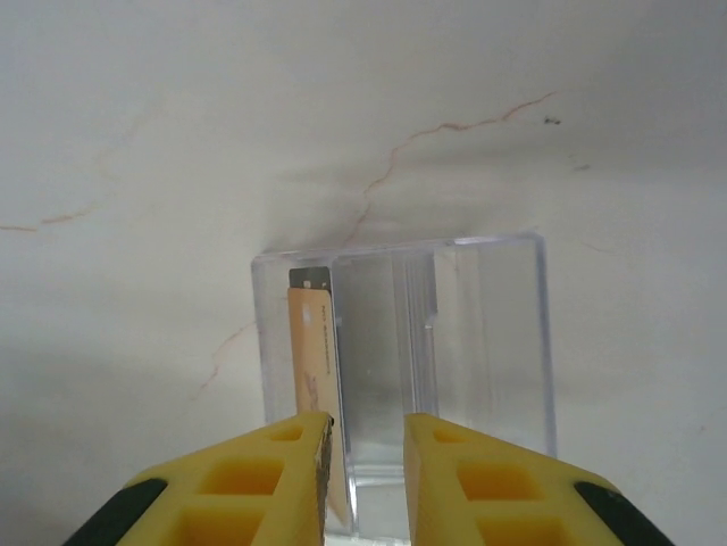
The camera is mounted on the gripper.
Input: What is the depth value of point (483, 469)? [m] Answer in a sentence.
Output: Relative to the camera, point (483, 469) sits at a depth of 0.071 meters.
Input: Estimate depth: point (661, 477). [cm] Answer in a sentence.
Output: The z-distance from the camera to point (661, 477) is 18.5 centimeters.
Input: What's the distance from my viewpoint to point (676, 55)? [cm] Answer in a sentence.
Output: Point (676, 55) is at a depth of 17.8 centimeters.
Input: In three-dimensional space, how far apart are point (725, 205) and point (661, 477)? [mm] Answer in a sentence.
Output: Point (661, 477) lies at a distance from point (725, 205) of about 115 millimeters.
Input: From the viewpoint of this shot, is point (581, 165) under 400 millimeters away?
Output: yes
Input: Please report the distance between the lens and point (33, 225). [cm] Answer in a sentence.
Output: In camera coordinates, point (33, 225) has a depth of 23.3 centimeters.
